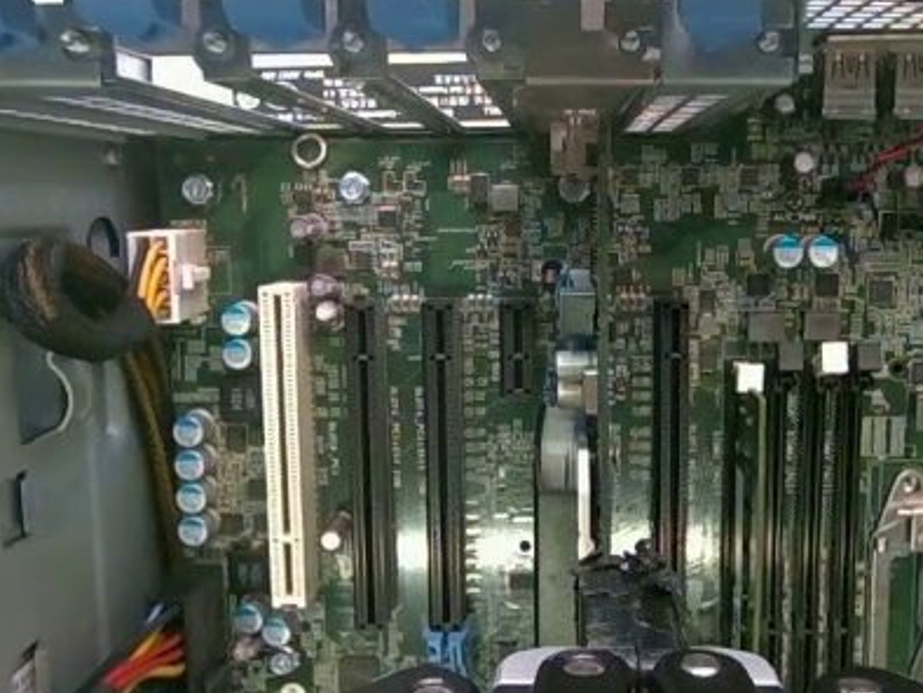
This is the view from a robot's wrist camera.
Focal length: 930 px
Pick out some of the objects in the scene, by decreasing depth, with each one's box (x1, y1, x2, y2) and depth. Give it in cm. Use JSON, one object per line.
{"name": "black memory slot", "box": [785, 372, 829, 691], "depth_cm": 25.8}
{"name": "black memory slot", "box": [754, 370, 792, 665], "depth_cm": 25.5}
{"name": "black memory slot", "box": [719, 386, 750, 649], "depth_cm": 25.2}
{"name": "black memory slot", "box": [822, 377, 862, 672], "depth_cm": 25.1}
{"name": "black memory slot", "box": [344, 302, 398, 627], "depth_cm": 25.0}
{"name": "blue capacitor", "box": [232, 602, 265, 637], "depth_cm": 24.9}
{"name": "black expansion slot", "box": [499, 300, 543, 398], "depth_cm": 24.8}
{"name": "black memory slot", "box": [422, 302, 469, 627], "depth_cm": 24.7}
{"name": "black memory slot", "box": [651, 300, 689, 576], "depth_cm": 24.6}
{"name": "blue capacitor", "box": [176, 510, 218, 548], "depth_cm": 24.5}
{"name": "blue capacitor", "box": [173, 447, 216, 482], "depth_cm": 24.4}
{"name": "blue capacitor", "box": [171, 410, 213, 450], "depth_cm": 24.3}
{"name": "blue capacitor", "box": [220, 337, 255, 372], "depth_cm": 24.2}
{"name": "blue capacitor", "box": [220, 300, 258, 337], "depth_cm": 24.1}
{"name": "white expansion slot", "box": [258, 283, 319, 606], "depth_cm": 23.5}
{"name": "white power connector", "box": [127, 227, 211, 325], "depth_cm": 22.9}

